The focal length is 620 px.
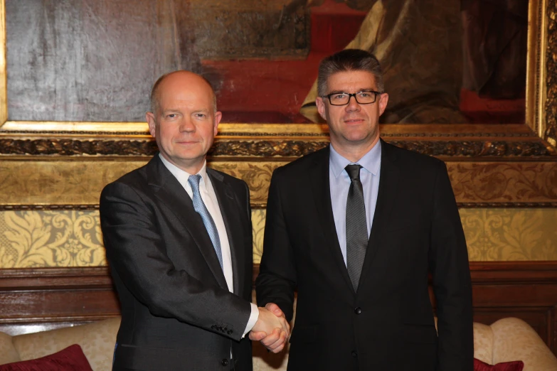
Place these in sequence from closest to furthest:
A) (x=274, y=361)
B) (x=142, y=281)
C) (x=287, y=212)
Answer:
1. (x=142, y=281)
2. (x=287, y=212)
3. (x=274, y=361)

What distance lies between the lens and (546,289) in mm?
4027

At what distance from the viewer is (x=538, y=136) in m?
3.99

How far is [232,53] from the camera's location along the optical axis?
377 cm

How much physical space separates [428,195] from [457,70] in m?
1.63

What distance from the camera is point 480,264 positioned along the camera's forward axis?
398 centimetres

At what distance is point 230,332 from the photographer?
236cm

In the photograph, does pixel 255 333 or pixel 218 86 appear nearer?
pixel 255 333

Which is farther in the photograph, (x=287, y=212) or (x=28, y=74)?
(x=28, y=74)

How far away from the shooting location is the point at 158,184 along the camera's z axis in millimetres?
2496

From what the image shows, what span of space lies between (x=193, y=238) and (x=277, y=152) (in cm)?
148

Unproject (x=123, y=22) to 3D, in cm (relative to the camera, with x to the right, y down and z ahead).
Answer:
(-91, -95, 365)

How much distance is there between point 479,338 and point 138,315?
217cm

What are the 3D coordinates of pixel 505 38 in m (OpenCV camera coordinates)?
(1.45, -0.94, 3.99)

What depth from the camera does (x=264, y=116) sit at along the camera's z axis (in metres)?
3.83

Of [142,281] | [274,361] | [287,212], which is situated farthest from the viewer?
[274,361]

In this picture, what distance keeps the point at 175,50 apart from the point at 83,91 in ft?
1.92

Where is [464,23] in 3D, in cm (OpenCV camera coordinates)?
(118, -102, 394)

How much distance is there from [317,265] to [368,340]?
360 mm

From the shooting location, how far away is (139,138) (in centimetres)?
371

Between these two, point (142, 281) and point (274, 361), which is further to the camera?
point (274, 361)

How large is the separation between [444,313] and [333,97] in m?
1.01

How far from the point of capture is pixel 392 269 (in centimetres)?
250
